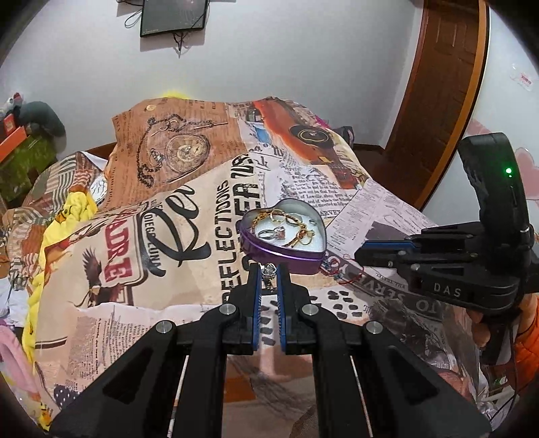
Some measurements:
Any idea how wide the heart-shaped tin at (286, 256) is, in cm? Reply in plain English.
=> The heart-shaped tin at (286, 256) has a width of 9.9 cm.
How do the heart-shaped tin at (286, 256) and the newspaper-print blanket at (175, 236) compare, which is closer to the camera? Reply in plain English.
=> For the heart-shaped tin at (286, 256) versus the newspaper-print blanket at (175, 236), closer to the camera is the heart-shaped tin.
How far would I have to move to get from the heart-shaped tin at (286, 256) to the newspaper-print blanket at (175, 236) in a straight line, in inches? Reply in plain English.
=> The newspaper-print blanket at (175, 236) lies at a distance from the heart-shaped tin at (286, 256) of about 6.1 in.
